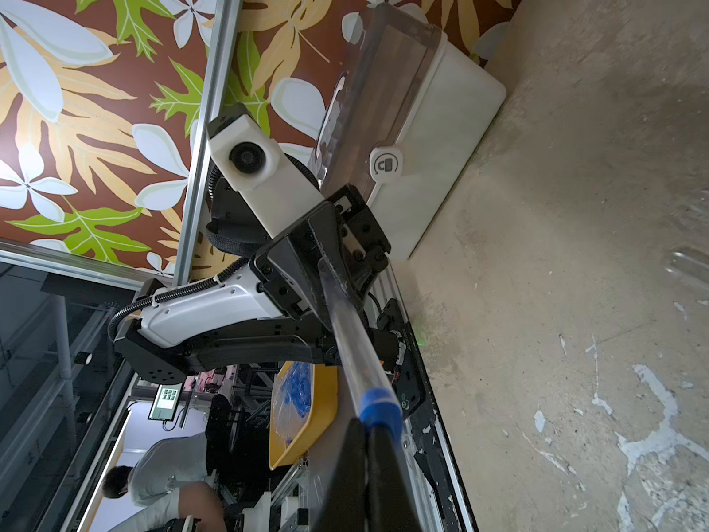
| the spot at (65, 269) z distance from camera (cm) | 65.2 |
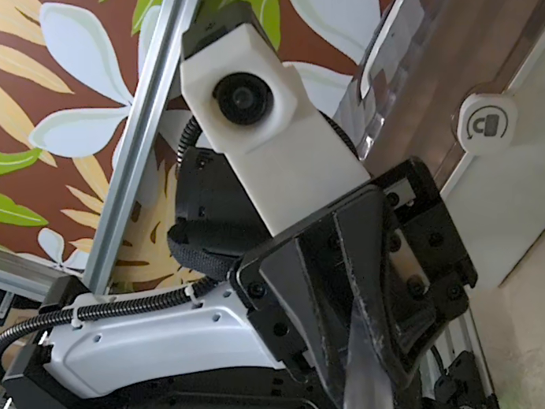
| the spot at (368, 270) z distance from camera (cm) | 18.9 |
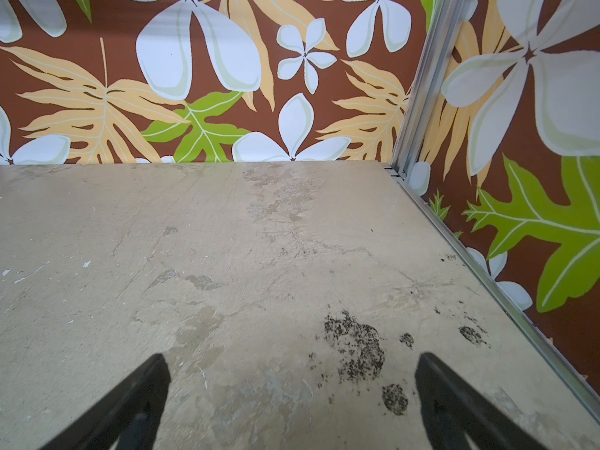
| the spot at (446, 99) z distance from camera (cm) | 42.4 |
